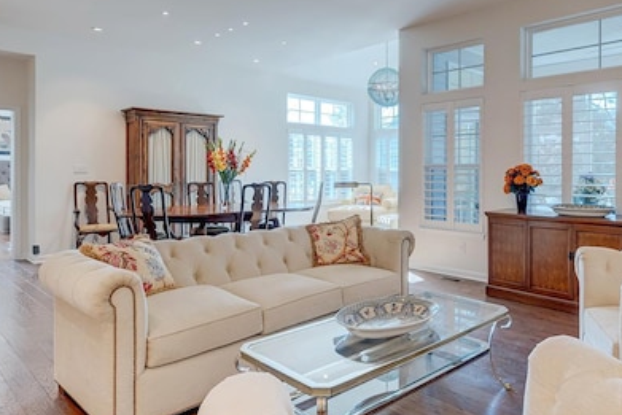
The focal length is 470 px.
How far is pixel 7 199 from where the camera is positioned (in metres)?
10.8

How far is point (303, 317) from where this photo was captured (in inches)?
116

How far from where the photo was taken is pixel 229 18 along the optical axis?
5614 mm

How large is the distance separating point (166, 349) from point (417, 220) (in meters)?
3.96

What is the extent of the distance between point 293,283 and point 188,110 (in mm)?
5210

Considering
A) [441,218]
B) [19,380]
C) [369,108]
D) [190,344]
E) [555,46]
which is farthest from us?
[369,108]

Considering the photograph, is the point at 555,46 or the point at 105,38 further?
the point at 105,38

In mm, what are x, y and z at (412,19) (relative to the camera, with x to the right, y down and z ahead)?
(1227, -2239, 5367)

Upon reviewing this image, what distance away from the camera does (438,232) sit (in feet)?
18.1

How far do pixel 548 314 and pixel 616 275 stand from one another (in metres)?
1.49

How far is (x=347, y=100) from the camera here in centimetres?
1007

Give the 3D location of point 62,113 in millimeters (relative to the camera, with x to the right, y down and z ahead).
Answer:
(-3140, -1238, 6686)

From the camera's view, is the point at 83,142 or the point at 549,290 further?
the point at 83,142

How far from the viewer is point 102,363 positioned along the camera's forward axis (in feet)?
7.65

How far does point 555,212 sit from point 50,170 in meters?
6.16

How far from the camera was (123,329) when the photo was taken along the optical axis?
2273 millimetres

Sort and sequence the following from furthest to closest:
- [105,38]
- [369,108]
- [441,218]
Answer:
[369,108] > [105,38] > [441,218]

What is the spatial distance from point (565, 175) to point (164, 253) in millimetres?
3629

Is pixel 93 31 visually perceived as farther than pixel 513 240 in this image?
Yes

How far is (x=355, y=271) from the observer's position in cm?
352

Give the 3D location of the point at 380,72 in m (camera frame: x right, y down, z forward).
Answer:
(1.05, -1.99, 6.73)

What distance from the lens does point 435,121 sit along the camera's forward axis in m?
5.49

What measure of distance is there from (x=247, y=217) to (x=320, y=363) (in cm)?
351
